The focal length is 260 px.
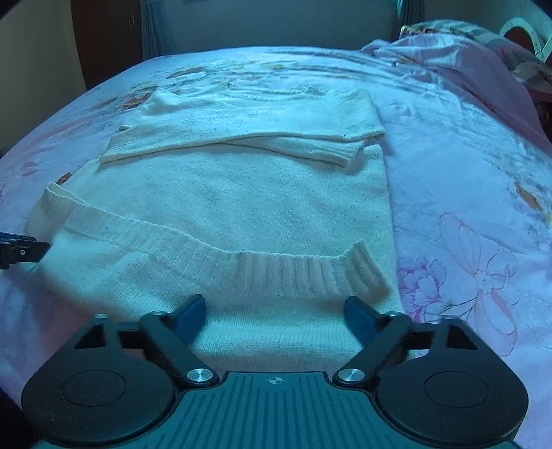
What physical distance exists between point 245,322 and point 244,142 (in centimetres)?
20.2

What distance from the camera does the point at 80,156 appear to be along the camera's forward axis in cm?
30.8

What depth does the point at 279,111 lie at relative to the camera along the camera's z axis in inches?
13.24

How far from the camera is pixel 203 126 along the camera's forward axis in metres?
0.293

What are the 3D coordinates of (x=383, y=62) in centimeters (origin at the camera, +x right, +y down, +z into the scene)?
(40.2, -65.5, 73.6)

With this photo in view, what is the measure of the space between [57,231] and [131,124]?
22.7 centimetres

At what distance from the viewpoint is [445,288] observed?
5.99 inches

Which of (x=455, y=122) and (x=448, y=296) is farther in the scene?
(x=455, y=122)

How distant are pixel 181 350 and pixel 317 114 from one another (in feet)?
1.122

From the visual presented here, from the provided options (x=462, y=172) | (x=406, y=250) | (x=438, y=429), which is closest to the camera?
(x=438, y=429)

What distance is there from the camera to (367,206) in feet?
0.675

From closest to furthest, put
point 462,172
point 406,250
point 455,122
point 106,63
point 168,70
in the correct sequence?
point 406,250, point 462,172, point 455,122, point 168,70, point 106,63

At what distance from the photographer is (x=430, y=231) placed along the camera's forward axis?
0.187 m

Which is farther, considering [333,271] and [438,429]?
[333,271]

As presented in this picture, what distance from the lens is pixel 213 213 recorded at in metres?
0.205

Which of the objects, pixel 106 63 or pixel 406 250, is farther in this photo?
pixel 106 63

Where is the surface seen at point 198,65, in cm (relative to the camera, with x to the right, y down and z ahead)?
(-27.1, -60.5, 72.5)

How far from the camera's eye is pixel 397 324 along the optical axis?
8.2cm

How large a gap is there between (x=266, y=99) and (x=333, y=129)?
16.1 cm

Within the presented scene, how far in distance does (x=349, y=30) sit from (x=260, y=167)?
187.9cm

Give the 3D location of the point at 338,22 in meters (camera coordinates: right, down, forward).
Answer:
(0.452, -1.539, 1.319)

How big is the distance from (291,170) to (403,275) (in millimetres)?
140

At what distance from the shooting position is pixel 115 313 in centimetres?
11.3
